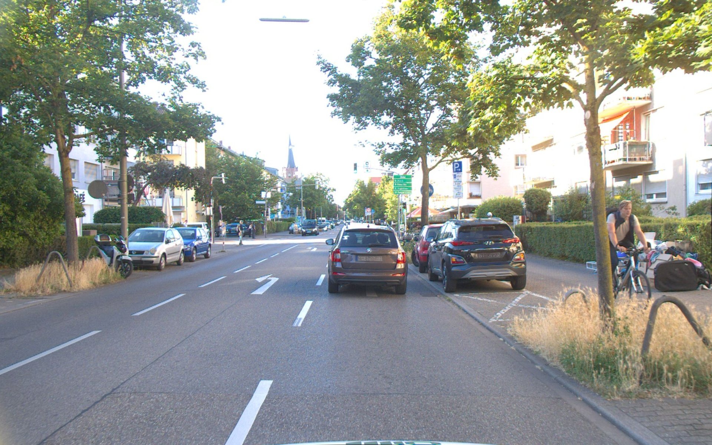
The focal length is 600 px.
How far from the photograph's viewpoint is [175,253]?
23034 mm

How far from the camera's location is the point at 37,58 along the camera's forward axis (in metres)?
11.9

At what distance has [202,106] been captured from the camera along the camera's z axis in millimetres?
17238

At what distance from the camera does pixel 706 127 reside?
21.8 m

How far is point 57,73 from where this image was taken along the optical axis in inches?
473

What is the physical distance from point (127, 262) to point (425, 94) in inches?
525

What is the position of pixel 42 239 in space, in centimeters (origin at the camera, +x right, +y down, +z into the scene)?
(-1144, 71, 2146)

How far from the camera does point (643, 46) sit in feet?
20.1

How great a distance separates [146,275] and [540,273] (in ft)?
40.9

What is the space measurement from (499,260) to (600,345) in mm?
7003

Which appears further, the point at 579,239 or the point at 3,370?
the point at 579,239

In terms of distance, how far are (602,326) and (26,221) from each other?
63.0ft

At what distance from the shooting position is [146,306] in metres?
11.4

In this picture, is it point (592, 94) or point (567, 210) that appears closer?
point (592, 94)

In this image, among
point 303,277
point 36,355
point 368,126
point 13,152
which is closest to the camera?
point 36,355

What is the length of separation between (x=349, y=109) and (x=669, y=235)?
12.9m

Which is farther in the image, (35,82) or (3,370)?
(35,82)

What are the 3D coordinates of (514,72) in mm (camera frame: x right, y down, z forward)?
(2036, -1871, 8000)

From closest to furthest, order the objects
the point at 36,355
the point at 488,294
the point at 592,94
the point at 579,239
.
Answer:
the point at 36,355, the point at 592,94, the point at 488,294, the point at 579,239

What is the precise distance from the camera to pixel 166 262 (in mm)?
22126

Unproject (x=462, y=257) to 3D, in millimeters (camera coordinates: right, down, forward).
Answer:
(2209, 813, 13107)

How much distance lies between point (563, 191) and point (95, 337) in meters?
30.7

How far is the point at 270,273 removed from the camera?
17601 mm
